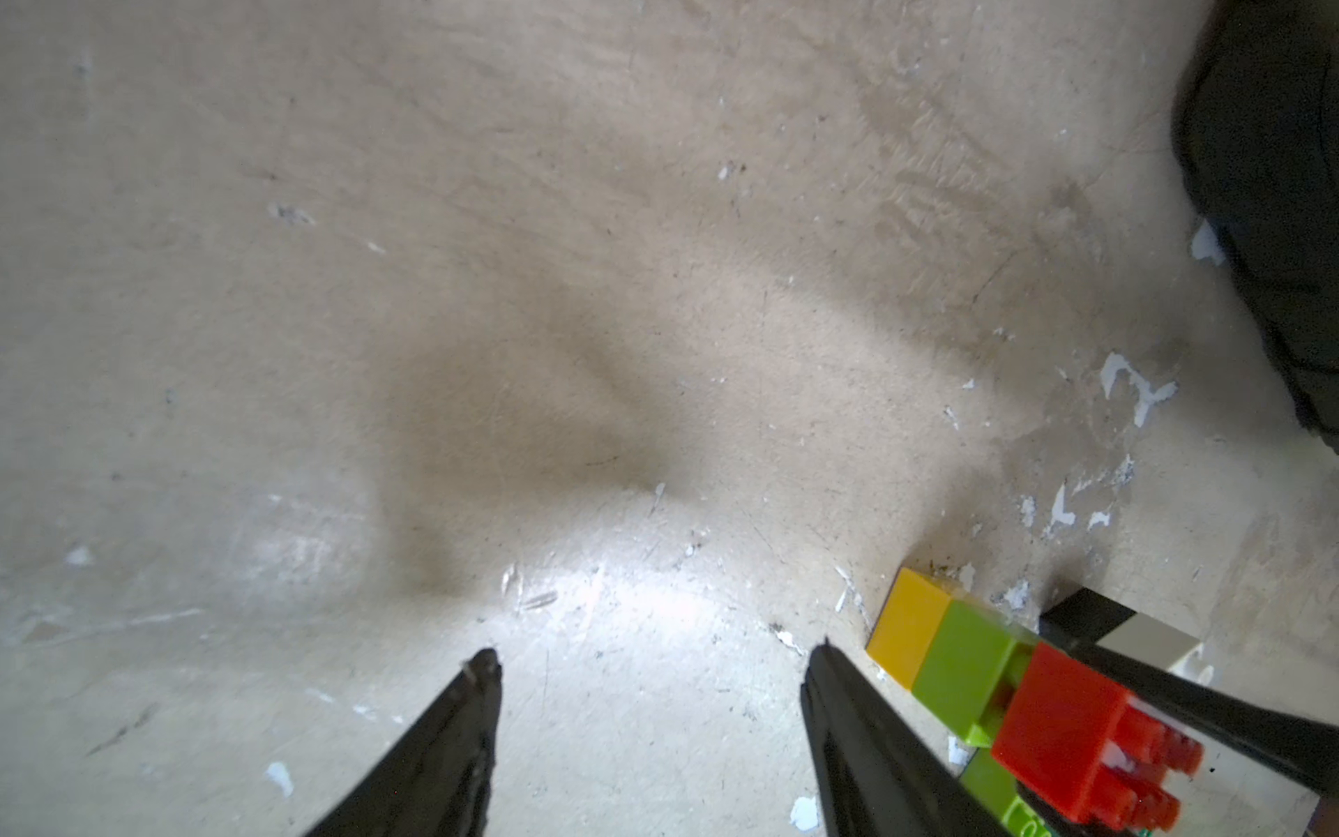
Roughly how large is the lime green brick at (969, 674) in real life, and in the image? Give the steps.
Actual size: about 3.4 cm
Opposite edges: (947, 725), (997, 614)
Size in the image = sqrt((997 - 947)^2 + (725 - 614)^2) = 122 px
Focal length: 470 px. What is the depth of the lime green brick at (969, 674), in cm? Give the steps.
Depth = focal length * actual size / size in the image = 470 * 3.4 / 122 = 13.1 cm
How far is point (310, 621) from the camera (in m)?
0.10
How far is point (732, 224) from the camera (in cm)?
11.8
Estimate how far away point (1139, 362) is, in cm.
19.5
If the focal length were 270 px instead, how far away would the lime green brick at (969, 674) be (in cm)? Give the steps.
Depth = focal length * actual size / size in the image = 270 * 3.4 / 122 = 7.5 cm
